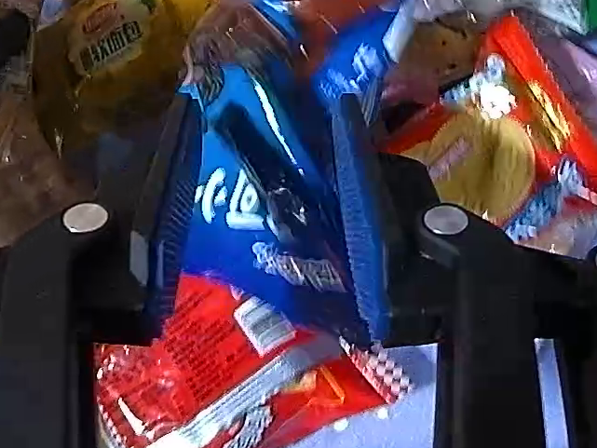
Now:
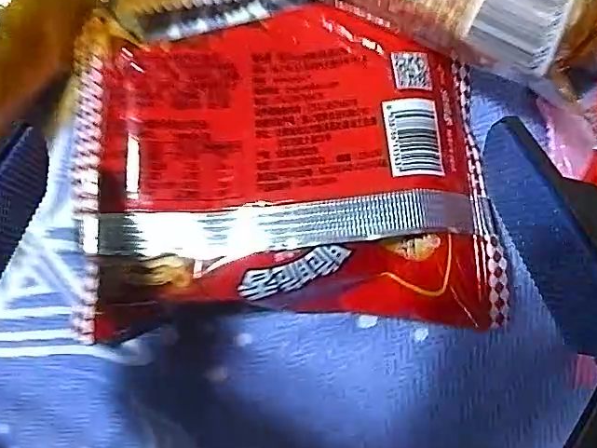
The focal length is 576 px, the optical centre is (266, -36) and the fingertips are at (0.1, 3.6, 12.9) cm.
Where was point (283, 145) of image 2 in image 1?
[196, 368]
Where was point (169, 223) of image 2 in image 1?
[168, 442]
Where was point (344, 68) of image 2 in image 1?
[202, 303]
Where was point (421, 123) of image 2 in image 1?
[262, 311]
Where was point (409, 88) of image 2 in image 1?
[242, 294]
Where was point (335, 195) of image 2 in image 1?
[237, 381]
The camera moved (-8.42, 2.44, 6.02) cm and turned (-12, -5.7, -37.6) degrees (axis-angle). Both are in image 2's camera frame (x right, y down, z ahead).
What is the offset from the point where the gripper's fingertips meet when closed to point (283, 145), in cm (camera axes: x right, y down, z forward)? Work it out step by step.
In image 1: (196, 368)
Lens distortion: too large to triangulate
Depth ≈ 13.6 cm
Right of the camera = (x - centre x) * depth / focal length = (283 - 266) * 13.6 / 576 = 0.4 cm
Down from the camera = (y - centre y) * depth / focal length = (145 - (-36)) * 13.6 / 576 = 4.3 cm
Offset = (right, down, depth) - fingertips = (0.4, 4.3, 13.6) - (0.1, 3.6, 12.9) = (0.3, 0.7, 0.7) cm
Is that point where the fingertips would close? yes
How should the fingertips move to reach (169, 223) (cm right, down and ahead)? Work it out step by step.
In image 1: (168, 442)
Lens distortion: too large to triangulate
Depth ≈ 13.0 cm
Right of the camera ≈ -2.4 cm
Down from the camera ≈ 6.4 cm
Offset = (right, down, depth) - fingertips = (-2.4, 6.4, 13.0) - (0.1, 3.6, 12.9) = (-2.5, 2.8, 0.1) cm
Is that point where the fingertips would close? no
